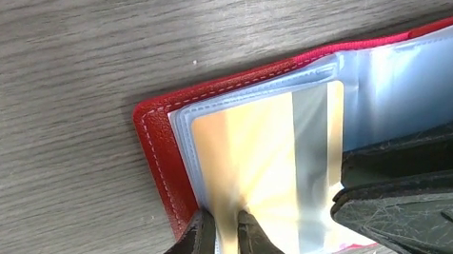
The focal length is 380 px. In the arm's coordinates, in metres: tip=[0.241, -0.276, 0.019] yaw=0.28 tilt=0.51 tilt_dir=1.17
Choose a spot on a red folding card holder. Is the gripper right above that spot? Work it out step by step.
Red folding card holder: at (150, 114)
Spot straight below the gripper: (219, 212)
Gap right in the picture ≈ -0.024 m
Gap up in the picture ≈ 0.046 m
Picture right, in the arm's axes = (cos(yaw), sin(yaw)) = (cos(0.28), sin(0.28)) = (0.961, 0.276)
Picture up, in the arm's axes = (-sin(yaw), cos(yaw)) = (-0.276, 0.961)
Move = gap right × picture right + gap up × picture up = -0.024 × (0.961, 0.276) + 0.046 × (-0.276, 0.961) = (-0.036, 0.038) m
Goal = tip + move = (0.241, -0.276) + (-0.036, 0.038) = (0.205, -0.238) m
Length of the move = √((-0.036)² + 0.038²) = 0.052 m
Lined up (within 0.02 m)? 0.052 ≥ 0.02, so no
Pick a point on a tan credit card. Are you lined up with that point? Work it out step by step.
Tan credit card: at (268, 152)
Spot straight below the gripper: (219, 212)
Gap right in the picture ≈ 0.016 m
Gap up in the picture ≈ 0.029 m
Picture right, in the arm's axes = (cos(yaw), sin(yaw)) = (cos(0.28), sin(0.28)) = (0.961, 0.276)
Picture up, in the arm's axes = (-sin(yaw), cos(yaw)) = (-0.276, 0.961)
Move = gap right × picture right + gap up × picture up = 0.016 × (0.961, 0.276) + 0.029 × (-0.276, 0.961) = (0.007, 0.032) m
Goal = tip + move = (0.241, -0.276) + (0.007, 0.032) = (0.248, -0.244) m
Length of the move = √(0.007² + 0.032²) = 0.033 m
Lined up (within 0.02 m)? 0.033 ≥ 0.02, so no
